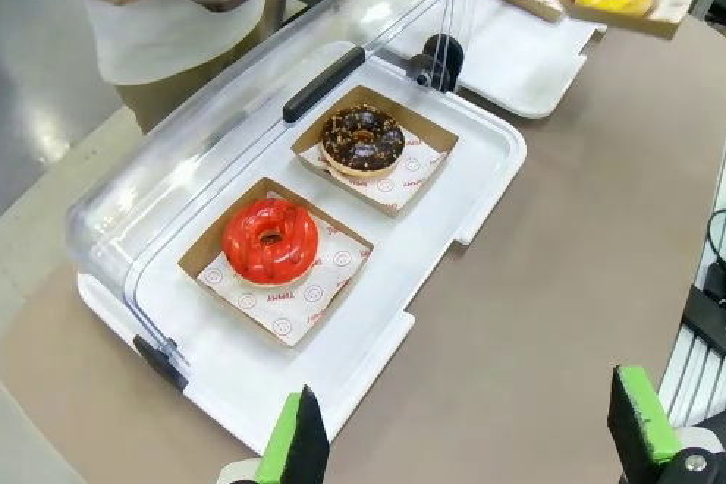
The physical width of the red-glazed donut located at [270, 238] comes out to 4 inches.
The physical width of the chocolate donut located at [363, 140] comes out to 4 inches.
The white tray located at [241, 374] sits 18 inches from the camera.
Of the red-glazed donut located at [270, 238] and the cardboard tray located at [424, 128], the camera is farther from the cardboard tray.
